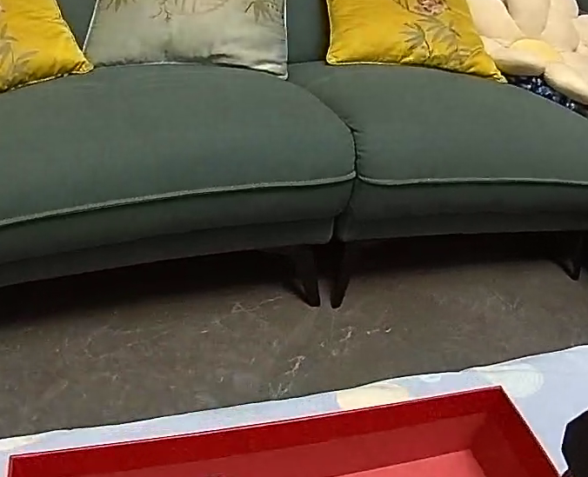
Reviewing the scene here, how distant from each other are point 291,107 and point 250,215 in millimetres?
204

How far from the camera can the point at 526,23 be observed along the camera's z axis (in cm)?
132.2

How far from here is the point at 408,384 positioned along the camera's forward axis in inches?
12.56

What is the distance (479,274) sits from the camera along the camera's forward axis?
120.0cm

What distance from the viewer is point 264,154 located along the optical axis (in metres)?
0.775

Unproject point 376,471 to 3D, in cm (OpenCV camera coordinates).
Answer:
(4.5, 11.6, 25.5)

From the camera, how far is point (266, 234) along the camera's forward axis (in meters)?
0.846

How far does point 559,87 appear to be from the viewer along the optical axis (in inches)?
45.51

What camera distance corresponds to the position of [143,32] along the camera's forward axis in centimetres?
101.4

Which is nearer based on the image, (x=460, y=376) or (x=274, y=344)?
(x=460, y=376)

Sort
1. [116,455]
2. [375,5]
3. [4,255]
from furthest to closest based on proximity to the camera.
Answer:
[375,5]
[4,255]
[116,455]

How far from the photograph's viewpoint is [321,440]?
0.233 meters

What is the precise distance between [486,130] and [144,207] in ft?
1.976

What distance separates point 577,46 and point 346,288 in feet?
3.649

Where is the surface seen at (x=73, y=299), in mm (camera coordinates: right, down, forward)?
(-430, 108, 993)

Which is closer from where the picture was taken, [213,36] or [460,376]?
[460,376]

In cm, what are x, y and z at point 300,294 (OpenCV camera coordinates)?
(1.3, 10.9, 106.1)

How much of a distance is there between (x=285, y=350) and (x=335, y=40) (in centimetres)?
68.6

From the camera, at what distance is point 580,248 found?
1.238m

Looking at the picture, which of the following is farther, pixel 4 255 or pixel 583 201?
pixel 583 201

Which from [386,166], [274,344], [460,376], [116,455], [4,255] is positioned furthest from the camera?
[274,344]

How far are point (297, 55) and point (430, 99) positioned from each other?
348 mm

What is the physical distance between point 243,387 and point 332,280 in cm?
31.6
